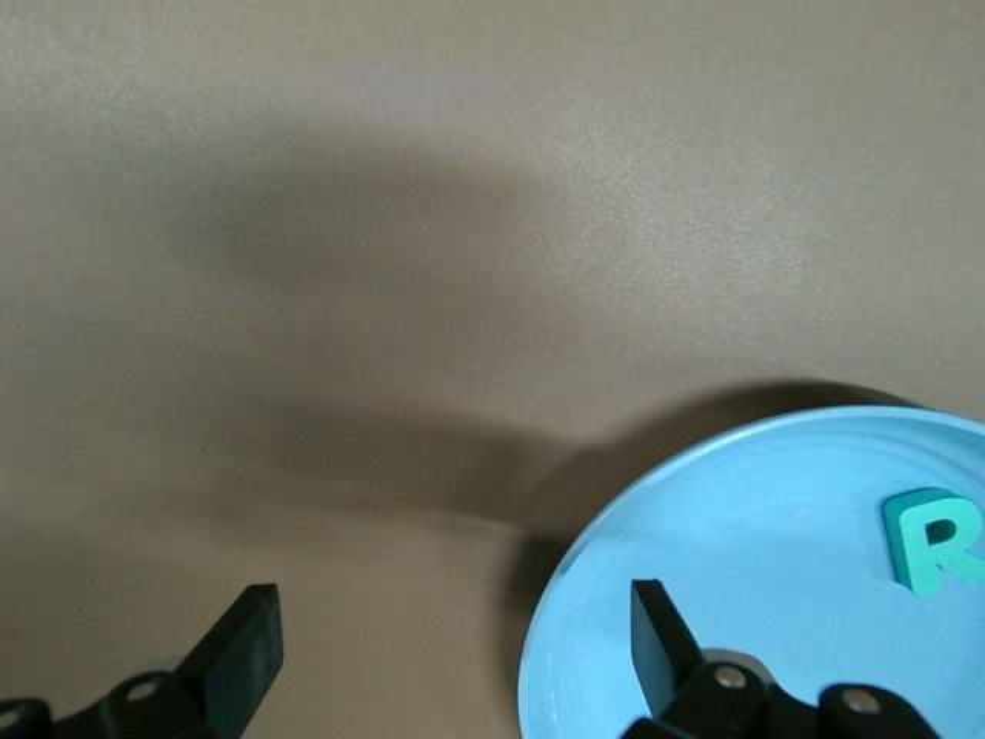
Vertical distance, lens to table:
7.3 in.
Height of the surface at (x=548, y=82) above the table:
0.0 in.
